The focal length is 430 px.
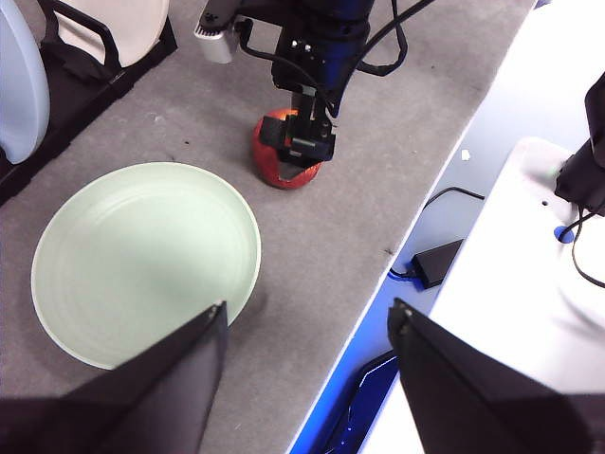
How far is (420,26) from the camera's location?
1.834 ft

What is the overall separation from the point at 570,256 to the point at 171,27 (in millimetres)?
500

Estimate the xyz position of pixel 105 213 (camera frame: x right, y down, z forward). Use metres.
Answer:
(-0.193, -0.013, 0.428)

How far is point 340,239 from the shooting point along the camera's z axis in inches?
16.80

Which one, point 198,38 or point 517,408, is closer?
point 517,408

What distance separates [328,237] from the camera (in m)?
0.43

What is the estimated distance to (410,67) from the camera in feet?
1.73

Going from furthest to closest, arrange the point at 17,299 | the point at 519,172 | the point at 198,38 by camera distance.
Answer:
the point at 519,172 → the point at 17,299 → the point at 198,38

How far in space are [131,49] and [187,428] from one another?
1.561 ft

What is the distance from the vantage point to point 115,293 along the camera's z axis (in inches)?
15.68

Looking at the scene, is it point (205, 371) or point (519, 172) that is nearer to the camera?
point (205, 371)

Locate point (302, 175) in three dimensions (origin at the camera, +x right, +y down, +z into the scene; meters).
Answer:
(0.000, -0.050, 0.417)

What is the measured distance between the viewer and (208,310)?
12.2 cm

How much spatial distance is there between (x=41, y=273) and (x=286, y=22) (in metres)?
0.30

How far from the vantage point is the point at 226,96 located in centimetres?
50.4

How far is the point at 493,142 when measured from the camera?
140.6cm

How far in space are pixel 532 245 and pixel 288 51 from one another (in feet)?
0.97

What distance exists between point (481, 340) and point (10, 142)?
1.577ft

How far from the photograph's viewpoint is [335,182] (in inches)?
17.91

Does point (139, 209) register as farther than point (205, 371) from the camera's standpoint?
Yes

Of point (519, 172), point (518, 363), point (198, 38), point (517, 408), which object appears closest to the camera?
point (517, 408)

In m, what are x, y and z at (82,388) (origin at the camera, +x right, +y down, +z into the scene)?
(-0.042, 0.031, 0.083)

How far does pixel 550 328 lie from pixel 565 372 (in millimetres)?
38
